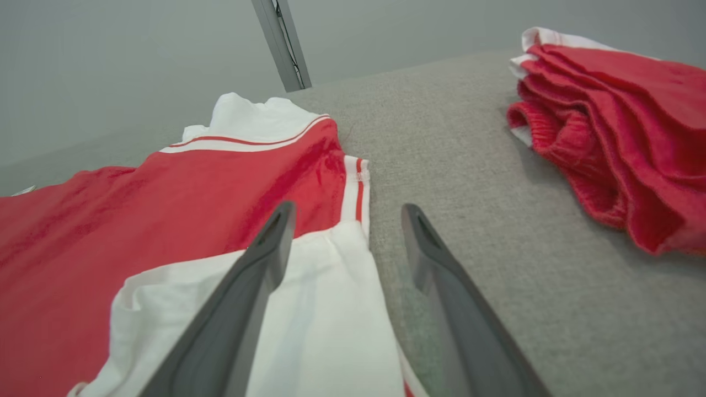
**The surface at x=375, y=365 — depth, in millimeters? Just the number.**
100

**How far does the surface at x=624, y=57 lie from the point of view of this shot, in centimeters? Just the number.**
16.8

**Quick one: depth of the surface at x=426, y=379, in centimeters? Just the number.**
10.1

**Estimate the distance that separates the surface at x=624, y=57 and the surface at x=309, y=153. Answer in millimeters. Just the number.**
218

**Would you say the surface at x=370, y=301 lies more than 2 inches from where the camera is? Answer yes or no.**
Yes

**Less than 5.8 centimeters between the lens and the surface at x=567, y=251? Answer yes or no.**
No

